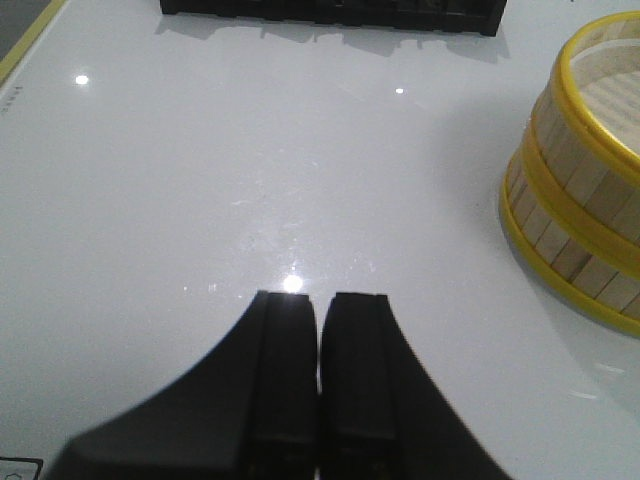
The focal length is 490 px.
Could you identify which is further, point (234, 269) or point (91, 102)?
point (91, 102)

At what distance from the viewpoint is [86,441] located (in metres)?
0.064

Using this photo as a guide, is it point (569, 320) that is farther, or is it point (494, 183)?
point (494, 183)

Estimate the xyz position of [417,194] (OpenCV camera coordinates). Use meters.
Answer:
(0.084, -0.020, 0.427)

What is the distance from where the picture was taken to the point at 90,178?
42.6 centimetres

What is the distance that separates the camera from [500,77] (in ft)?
1.765

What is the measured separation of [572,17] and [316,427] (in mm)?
694

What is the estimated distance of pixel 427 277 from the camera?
374 millimetres

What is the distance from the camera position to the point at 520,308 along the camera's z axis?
1.181 ft

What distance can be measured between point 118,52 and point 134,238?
266 millimetres

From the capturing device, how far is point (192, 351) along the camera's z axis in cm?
33.1

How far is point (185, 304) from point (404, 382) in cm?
29.3

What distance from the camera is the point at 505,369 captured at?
1.085ft

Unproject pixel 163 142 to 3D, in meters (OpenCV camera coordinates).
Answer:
(-0.146, -0.070, 0.457)

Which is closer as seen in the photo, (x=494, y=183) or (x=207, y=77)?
(x=494, y=183)

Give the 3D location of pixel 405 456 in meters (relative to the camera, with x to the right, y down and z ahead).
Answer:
(0.012, 0.033, 0.069)

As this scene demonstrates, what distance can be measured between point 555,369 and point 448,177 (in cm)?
18.1

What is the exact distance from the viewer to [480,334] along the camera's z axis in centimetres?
34.6

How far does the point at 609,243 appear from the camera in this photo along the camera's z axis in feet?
1.023

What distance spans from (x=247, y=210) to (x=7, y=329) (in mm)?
187

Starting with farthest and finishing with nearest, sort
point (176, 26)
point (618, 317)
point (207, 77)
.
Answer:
point (176, 26)
point (207, 77)
point (618, 317)

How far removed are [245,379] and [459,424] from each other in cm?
3.4

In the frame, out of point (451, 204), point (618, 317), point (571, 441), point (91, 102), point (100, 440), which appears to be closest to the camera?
point (100, 440)
